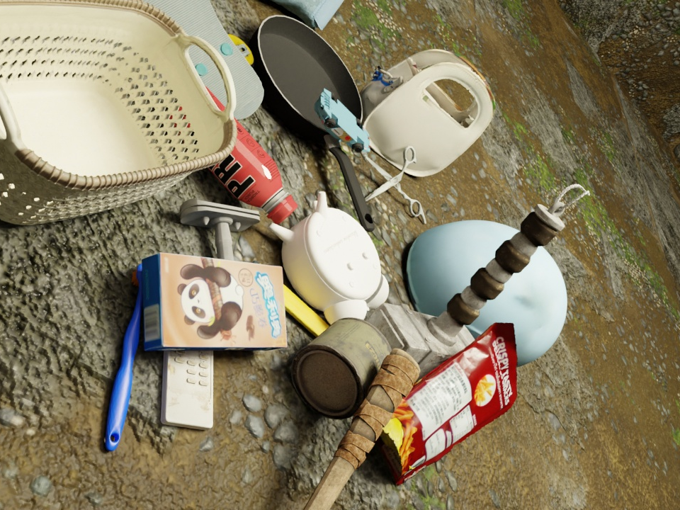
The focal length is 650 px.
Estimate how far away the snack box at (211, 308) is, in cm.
63.8
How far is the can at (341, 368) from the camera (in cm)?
71.6
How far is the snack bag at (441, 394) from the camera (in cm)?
77.1
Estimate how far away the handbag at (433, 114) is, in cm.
104.3
